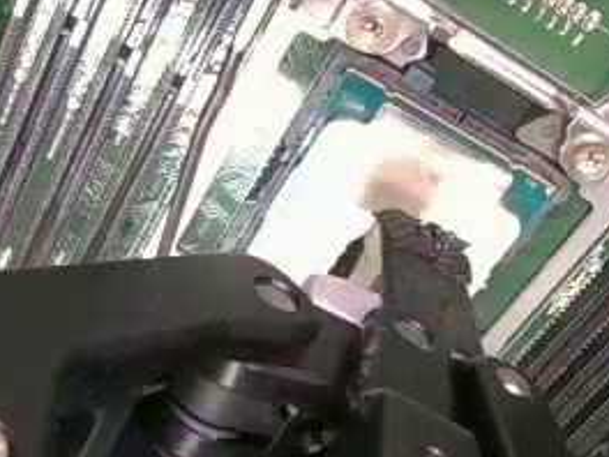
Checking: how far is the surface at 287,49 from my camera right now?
Roughly 17 cm.
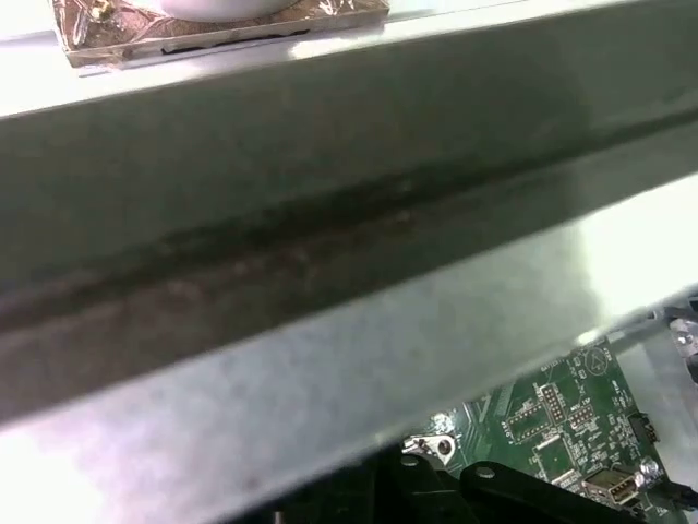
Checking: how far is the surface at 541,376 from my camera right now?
Roughly 19 cm.
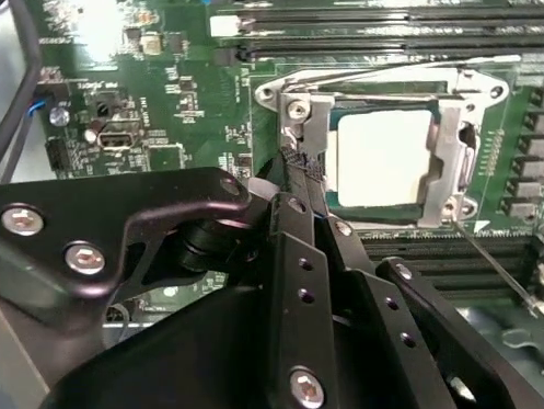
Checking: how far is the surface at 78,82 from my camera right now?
Roughly 17 cm.
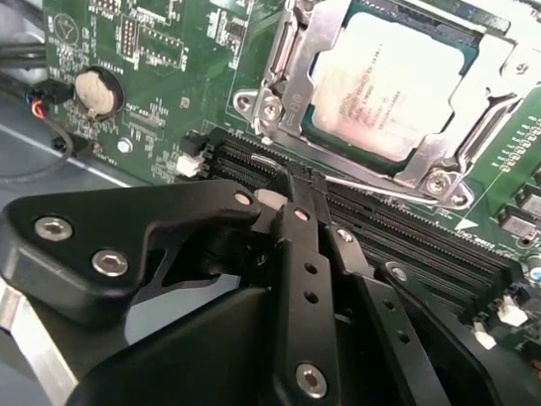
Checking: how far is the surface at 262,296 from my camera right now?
Roughly 9 cm.
